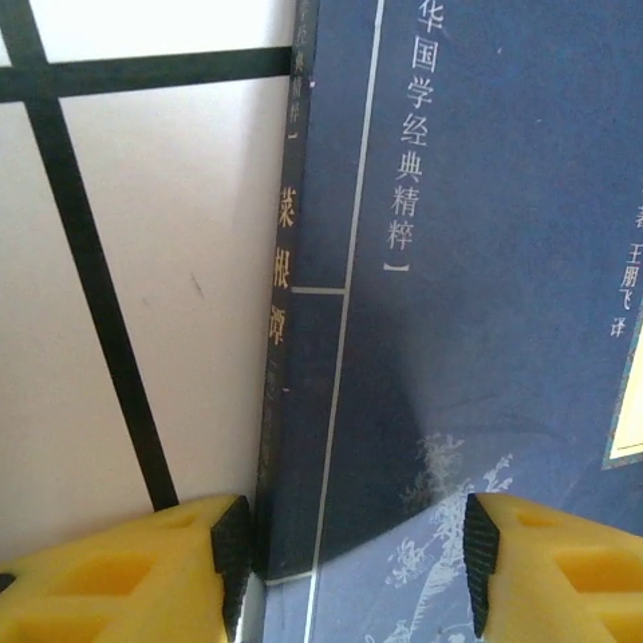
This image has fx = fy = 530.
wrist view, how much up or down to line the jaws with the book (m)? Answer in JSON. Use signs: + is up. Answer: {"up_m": 0.051}
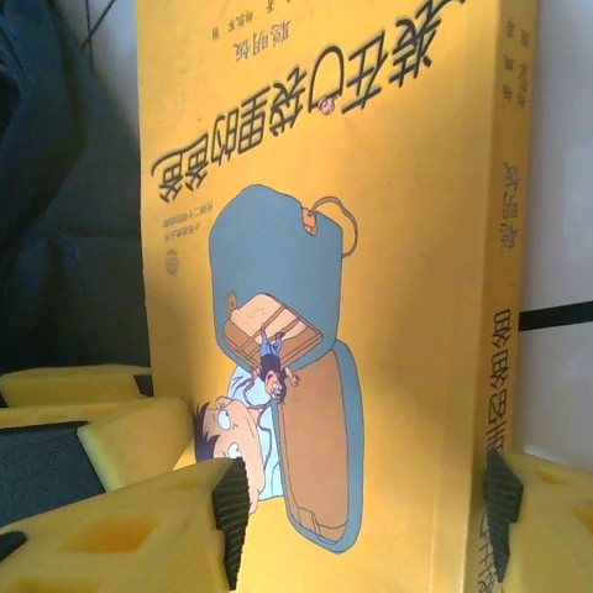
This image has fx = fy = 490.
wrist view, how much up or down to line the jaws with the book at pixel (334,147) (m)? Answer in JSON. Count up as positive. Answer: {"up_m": 0.053}
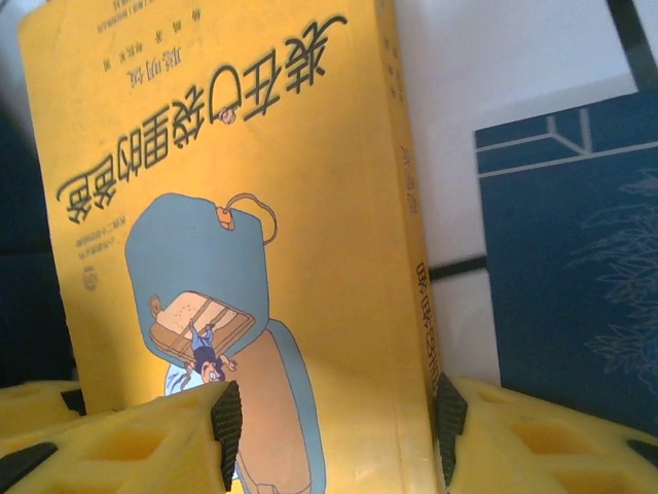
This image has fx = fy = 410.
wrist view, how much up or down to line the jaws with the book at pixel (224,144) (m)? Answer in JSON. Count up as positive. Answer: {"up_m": 0.049}
